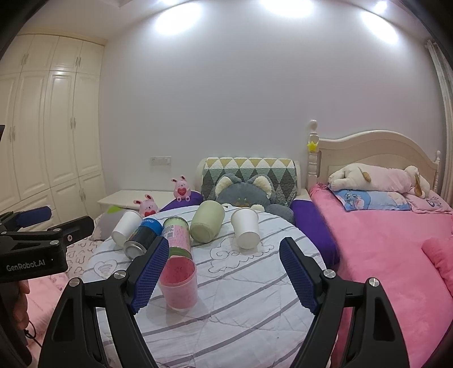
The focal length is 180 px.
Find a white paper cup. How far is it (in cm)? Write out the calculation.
Location: (244, 219)
Opposite edges: (234, 229), (258, 227)
Size in the image = sqrt((258 - 234)**2 + (229 - 227)**2) = 24 px
Actual size ~ 5.6 cm
Distance = focal length * actual size / size in the image = 180 * 5.6 / 24 = 42.0 cm
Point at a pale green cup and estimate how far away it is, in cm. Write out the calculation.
Location: (209, 215)
Opposite edges: (193, 216), (220, 227)
Size in the image = sqrt((220 - 193)**2 + (227 - 216)**2) = 29 px
Actual size ~ 7.3 cm
Distance = focal length * actual size / size in the image = 180 * 7.3 / 29 = 45.3 cm
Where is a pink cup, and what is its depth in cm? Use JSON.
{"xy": [178, 285], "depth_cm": 21.0}
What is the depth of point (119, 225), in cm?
38.5
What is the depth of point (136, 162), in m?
1.628
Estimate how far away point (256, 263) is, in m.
0.331
